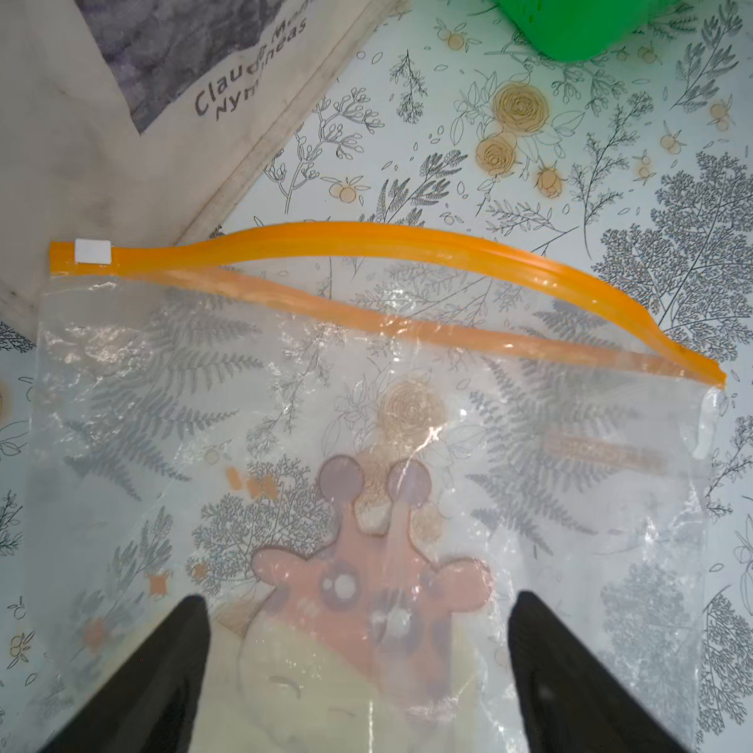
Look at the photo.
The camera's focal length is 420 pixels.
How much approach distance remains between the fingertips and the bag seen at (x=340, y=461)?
0.134 m
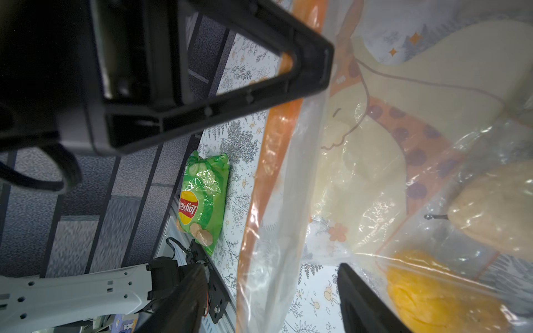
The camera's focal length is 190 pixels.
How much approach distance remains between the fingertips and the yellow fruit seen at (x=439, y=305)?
0.042 m
